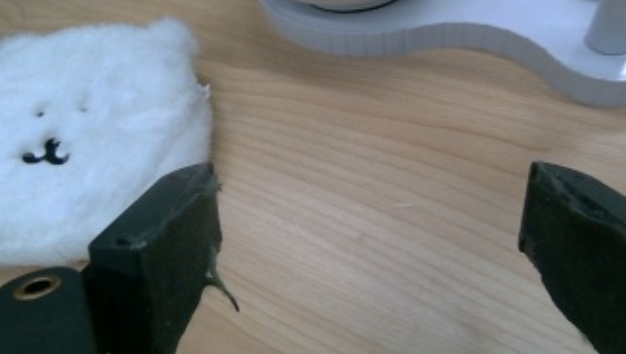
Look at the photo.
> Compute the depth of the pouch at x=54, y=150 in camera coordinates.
18.8 centimeters, roughly.
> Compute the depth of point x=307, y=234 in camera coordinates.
17.1 centimeters, roughly.
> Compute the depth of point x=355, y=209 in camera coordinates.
17.2 centimeters, roughly.
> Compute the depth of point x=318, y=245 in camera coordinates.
16.7 centimeters, roughly.
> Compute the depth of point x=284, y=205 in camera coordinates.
18.1 centimeters, roughly.
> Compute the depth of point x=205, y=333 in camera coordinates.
15.7 centimeters, roughly.
